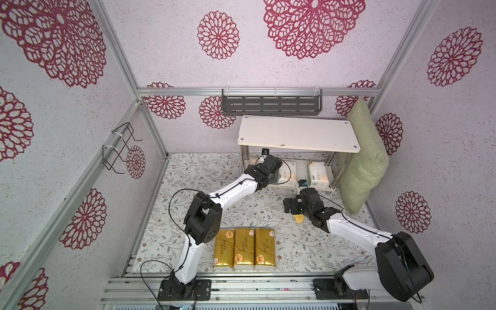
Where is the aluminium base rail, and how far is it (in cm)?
(262, 284), 78.5 cm
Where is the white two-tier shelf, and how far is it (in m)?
(318, 134), 0.838 m
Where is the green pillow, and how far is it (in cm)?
(362, 170), 77.5 cm
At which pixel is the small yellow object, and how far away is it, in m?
(299, 218), 0.929 m
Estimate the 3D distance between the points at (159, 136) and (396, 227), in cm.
133.1
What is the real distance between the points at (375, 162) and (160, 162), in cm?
117.8
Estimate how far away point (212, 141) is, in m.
1.212
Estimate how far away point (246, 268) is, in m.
0.773
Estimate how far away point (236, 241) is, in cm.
81.3
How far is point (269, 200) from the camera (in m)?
1.026
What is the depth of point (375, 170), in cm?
72.6
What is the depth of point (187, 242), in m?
0.586
